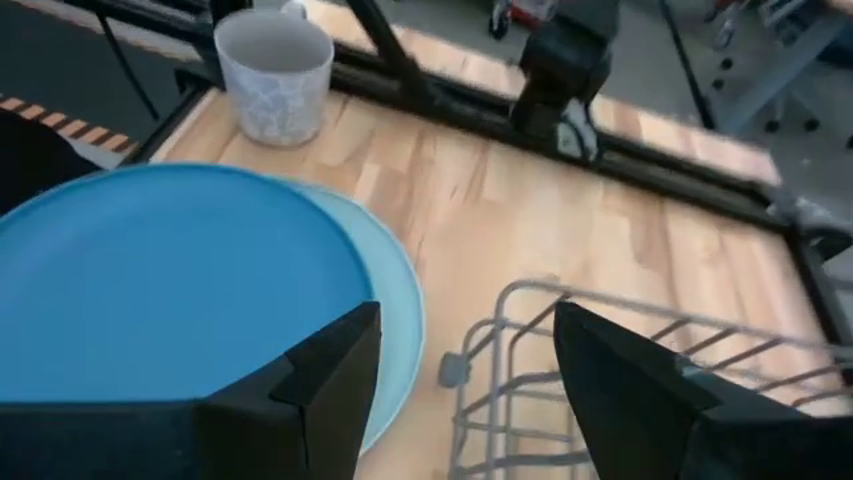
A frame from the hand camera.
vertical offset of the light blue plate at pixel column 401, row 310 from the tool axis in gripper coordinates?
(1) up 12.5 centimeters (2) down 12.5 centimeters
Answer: 2
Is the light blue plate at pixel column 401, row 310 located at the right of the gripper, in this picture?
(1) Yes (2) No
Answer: 2
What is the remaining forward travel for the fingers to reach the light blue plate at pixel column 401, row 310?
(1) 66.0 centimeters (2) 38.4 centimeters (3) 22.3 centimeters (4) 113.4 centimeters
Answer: 3
